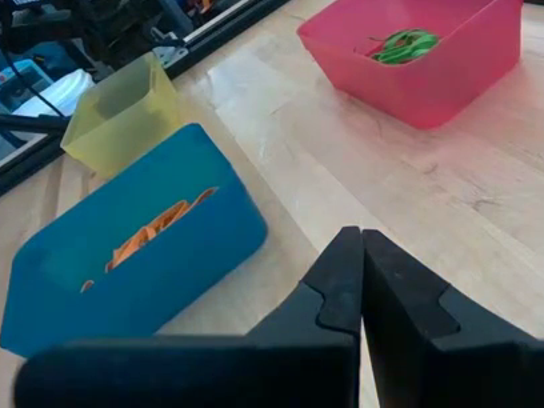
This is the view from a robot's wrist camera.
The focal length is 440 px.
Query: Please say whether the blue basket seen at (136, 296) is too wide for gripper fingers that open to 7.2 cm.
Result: yes
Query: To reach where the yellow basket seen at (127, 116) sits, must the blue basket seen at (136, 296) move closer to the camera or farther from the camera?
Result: farther
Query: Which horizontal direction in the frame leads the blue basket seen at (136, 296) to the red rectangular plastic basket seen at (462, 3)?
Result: right
